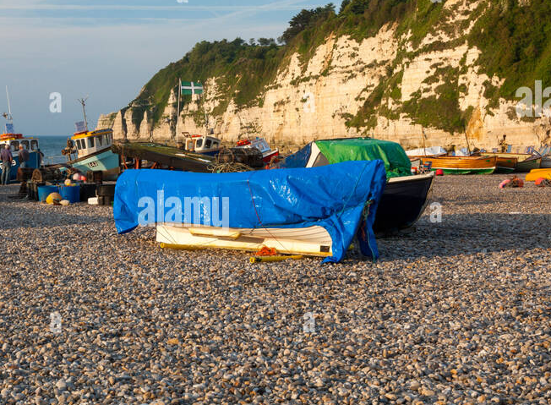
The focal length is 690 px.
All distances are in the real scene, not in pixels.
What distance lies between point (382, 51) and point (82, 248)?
68.8 m

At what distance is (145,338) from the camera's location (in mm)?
9713

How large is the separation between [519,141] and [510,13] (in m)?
13.0

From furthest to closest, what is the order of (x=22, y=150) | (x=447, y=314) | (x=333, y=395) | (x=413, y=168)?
(x=22, y=150) → (x=413, y=168) → (x=447, y=314) → (x=333, y=395)

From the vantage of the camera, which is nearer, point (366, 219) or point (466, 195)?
point (366, 219)

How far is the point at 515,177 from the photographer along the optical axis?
43.5 m

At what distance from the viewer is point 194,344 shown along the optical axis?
31.1 feet

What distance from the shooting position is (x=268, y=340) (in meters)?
9.75

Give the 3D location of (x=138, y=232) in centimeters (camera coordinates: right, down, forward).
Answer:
(-415, 92, 2052)

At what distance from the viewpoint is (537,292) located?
1304cm

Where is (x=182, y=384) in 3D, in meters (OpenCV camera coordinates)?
(-1.09, 2.13, 7.91)

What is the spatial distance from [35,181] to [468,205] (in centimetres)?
2002

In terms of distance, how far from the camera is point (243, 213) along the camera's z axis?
16569 mm

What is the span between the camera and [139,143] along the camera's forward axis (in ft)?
112

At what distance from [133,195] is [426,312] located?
9.44m

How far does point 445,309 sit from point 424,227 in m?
10.3

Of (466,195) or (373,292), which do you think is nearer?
(373,292)

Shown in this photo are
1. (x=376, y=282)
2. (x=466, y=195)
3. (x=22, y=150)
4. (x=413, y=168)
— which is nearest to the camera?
(x=376, y=282)

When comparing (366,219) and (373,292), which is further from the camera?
(366,219)

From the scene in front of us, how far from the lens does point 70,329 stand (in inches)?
398

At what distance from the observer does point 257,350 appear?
364 inches

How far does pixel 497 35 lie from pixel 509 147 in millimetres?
12108

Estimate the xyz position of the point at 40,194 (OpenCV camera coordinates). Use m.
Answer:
(-10.88, -0.42, 31.09)
